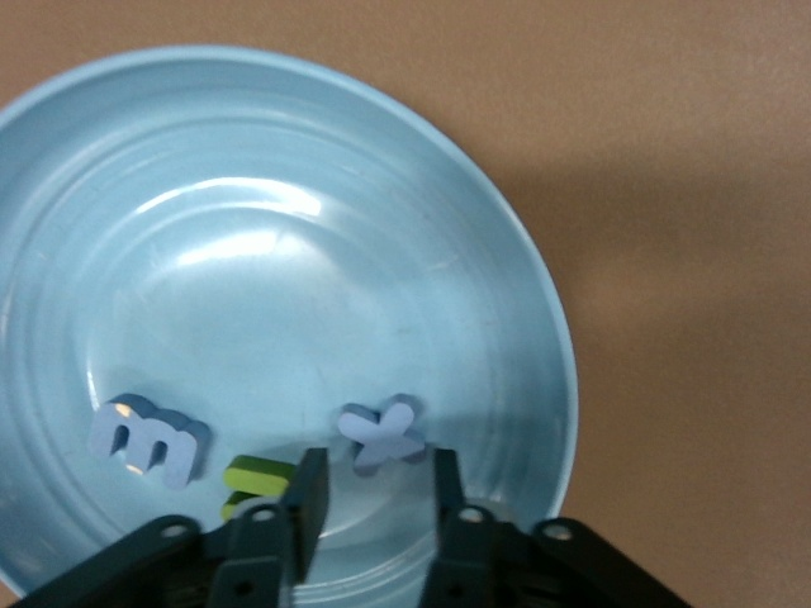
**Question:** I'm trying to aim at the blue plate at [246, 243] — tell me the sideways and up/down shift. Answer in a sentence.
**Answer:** The sideways and vertical offset from the gripper's axis to the blue plate is 40 mm to the left and 83 mm up.

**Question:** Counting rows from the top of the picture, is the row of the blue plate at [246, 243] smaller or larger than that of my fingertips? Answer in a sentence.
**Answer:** The row number is smaller for the blue plate at [246, 243].

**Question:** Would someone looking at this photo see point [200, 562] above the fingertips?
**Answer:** No.

